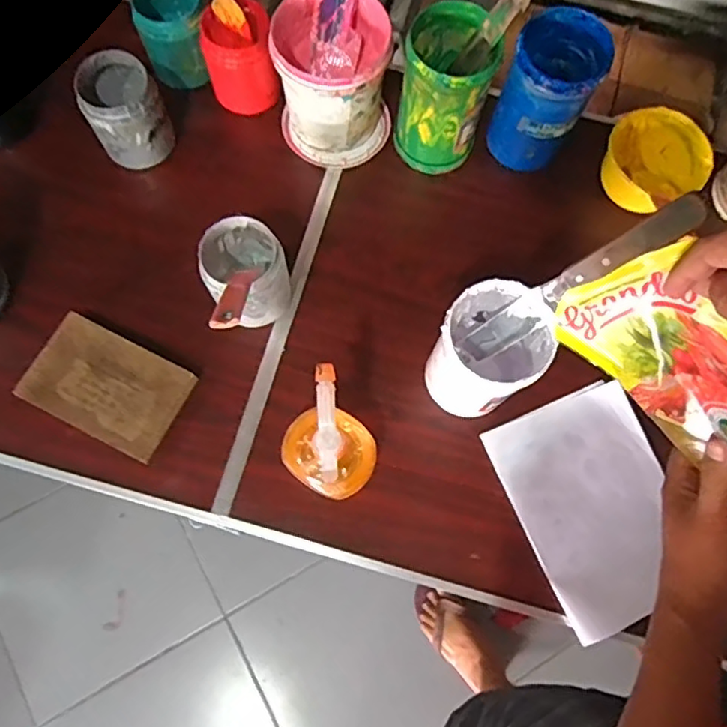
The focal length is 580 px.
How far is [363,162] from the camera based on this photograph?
0.69m

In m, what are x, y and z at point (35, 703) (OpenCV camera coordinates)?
(-0.631, 0.654, 1.125)

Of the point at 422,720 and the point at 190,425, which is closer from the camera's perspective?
the point at 190,425

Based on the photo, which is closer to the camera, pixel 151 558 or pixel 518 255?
pixel 518 255

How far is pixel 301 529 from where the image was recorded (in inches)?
23.13

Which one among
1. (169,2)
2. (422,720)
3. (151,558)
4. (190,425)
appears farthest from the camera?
(151,558)

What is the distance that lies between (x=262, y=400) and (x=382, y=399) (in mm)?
128

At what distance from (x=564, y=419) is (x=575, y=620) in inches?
7.82

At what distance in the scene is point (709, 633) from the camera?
0.38 m

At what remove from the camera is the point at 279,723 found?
1.14 metres

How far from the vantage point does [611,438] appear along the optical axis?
63.5 centimetres

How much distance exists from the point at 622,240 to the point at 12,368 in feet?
1.95

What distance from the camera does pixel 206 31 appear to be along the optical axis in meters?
0.63

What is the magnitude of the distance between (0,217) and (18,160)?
0.235 ft

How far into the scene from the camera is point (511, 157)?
2.280ft

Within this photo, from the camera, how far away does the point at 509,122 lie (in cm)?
66.1

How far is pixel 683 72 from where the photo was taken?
1444mm

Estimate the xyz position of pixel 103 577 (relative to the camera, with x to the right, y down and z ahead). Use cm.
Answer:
(-53.0, 43.6, 119.2)

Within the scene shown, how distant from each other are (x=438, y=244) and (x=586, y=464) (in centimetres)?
29.4

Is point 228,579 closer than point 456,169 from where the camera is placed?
No

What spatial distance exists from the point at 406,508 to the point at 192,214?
0.40 m

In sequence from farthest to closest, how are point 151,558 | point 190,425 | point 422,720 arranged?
point 151,558 → point 422,720 → point 190,425

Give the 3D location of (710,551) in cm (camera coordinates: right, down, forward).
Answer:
(22.8, 12.4, 38.5)
